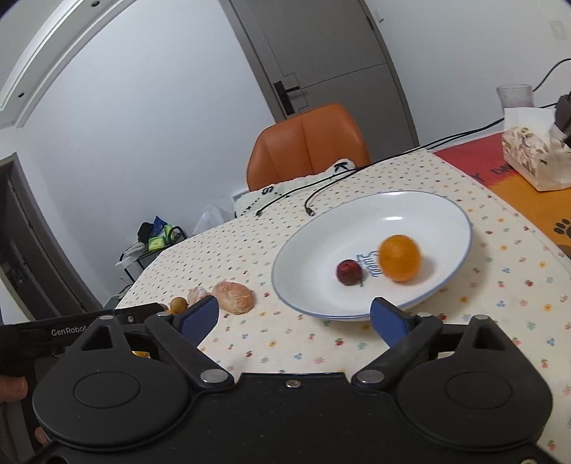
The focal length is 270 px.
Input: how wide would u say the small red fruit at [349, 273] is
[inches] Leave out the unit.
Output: 1.0
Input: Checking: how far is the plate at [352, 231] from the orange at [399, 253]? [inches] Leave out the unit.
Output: 4.5
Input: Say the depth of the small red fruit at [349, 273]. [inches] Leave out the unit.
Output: 9.9
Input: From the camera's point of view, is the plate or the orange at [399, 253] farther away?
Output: plate
